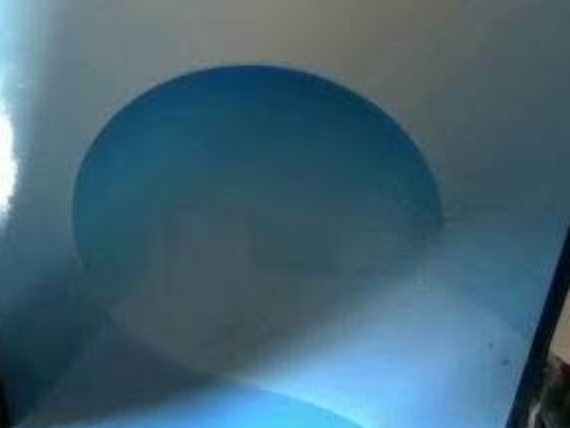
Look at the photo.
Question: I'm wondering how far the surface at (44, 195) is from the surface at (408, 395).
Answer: Somewhere around 2.1 inches.

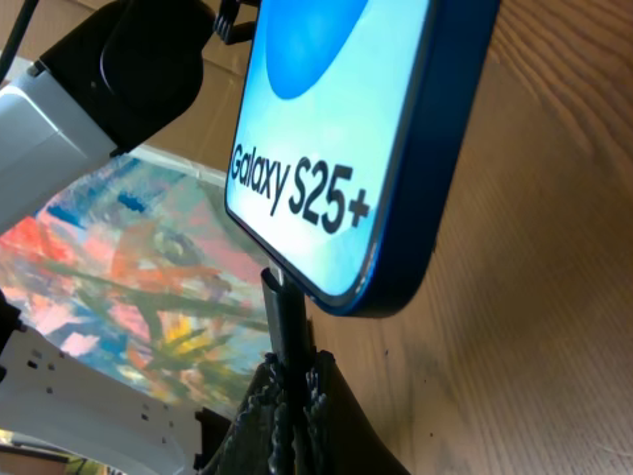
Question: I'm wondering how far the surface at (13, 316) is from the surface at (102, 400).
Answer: Somewhere around 3.8 inches.

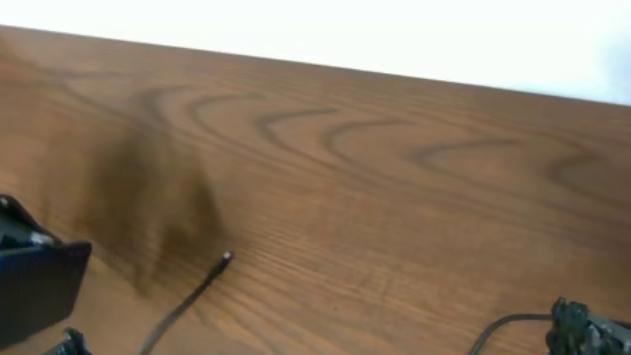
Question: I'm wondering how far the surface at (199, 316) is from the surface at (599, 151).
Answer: Somewhere around 17.1 inches.

